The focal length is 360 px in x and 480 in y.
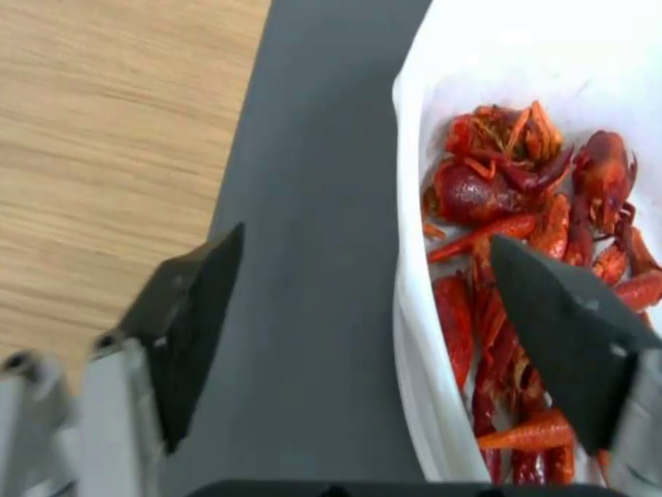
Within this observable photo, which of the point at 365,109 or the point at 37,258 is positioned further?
the point at 365,109

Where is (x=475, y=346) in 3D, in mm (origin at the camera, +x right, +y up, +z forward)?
(69, -35, 167)

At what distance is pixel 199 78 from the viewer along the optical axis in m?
0.238

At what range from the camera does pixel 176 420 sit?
0.289 ft

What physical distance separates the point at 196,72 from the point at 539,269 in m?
0.223

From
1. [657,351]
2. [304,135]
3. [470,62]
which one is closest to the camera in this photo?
[657,351]

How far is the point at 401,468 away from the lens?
0.566 ft

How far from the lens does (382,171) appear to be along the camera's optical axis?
8.87 inches

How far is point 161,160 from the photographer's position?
8.46 inches

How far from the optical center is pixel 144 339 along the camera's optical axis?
8.2 centimetres

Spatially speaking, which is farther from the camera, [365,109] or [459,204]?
[365,109]

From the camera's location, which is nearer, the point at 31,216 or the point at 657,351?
the point at 657,351

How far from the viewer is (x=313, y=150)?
226mm

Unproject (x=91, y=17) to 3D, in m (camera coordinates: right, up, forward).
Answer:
(-0.165, 0.120, 0.246)

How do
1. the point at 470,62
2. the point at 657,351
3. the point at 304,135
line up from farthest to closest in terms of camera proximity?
the point at 304,135, the point at 470,62, the point at 657,351

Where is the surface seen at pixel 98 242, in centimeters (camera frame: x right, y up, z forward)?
(-12.6, 0.2, 19.5)

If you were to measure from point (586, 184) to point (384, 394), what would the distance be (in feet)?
0.463

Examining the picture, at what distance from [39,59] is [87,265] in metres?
0.121

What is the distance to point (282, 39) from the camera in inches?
10.00

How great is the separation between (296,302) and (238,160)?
7.7cm

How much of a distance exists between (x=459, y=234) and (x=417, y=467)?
0.301ft

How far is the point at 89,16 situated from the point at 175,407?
0.833ft

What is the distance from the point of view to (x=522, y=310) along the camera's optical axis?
0.114m
